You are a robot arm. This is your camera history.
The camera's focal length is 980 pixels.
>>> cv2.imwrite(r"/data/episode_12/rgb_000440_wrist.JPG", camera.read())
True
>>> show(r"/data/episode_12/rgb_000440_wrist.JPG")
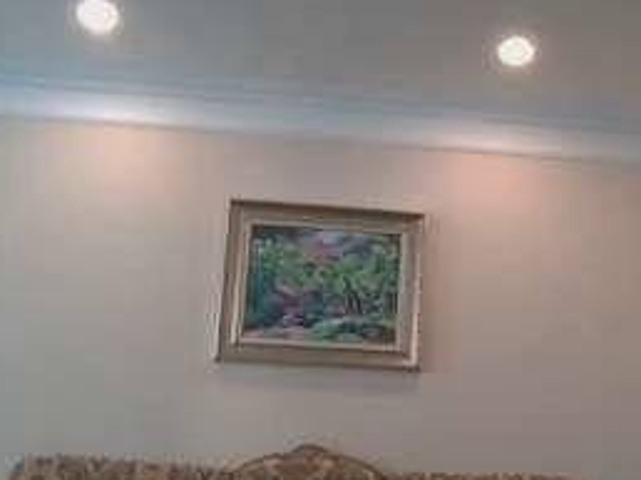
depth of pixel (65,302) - 13 feet
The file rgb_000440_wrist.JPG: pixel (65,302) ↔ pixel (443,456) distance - 5 feet
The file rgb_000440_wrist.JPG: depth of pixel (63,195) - 13 feet
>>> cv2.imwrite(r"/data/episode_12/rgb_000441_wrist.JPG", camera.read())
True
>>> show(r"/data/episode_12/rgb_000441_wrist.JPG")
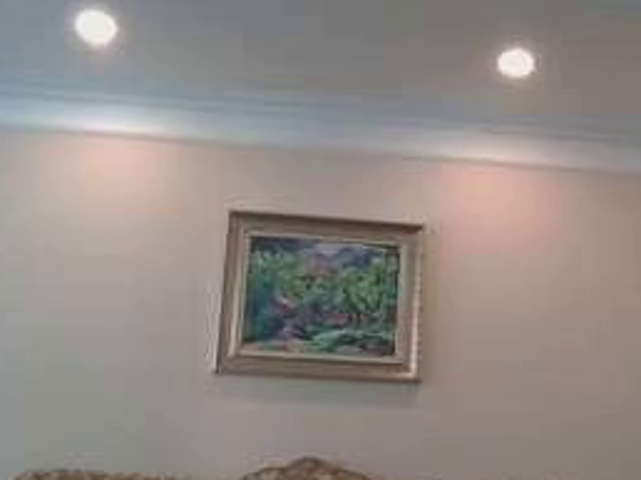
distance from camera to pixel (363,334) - 12 feet
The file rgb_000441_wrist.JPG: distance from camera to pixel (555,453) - 12 feet
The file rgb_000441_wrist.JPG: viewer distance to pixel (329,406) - 12 feet
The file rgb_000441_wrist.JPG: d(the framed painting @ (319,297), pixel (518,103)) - 4 feet
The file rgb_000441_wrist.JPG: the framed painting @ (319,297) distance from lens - 13 feet
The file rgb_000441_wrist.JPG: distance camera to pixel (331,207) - 13 feet
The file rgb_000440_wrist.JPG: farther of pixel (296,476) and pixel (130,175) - Pixel (130,175)
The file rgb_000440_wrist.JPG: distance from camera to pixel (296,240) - 13 feet
